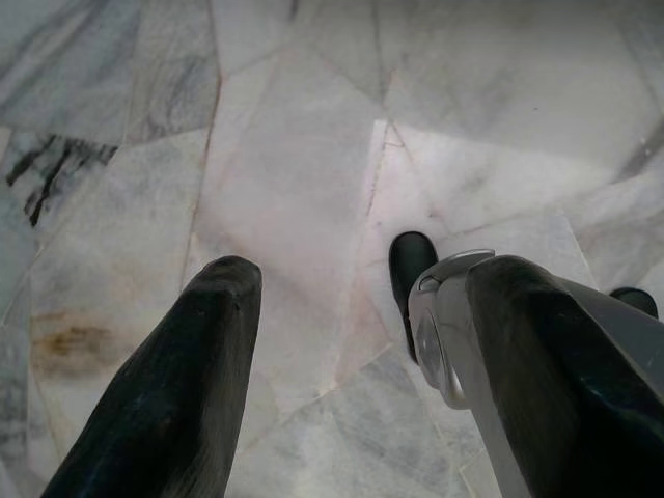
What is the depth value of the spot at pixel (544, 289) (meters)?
around 0.075 m
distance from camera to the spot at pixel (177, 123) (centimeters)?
around 63.7 cm
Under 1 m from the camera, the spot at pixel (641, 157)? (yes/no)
yes
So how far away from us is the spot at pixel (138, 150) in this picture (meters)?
around 0.647 m
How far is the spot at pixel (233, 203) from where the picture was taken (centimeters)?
around 63.2 cm
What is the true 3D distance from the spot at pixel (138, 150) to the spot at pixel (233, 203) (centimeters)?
around 17.4 cm
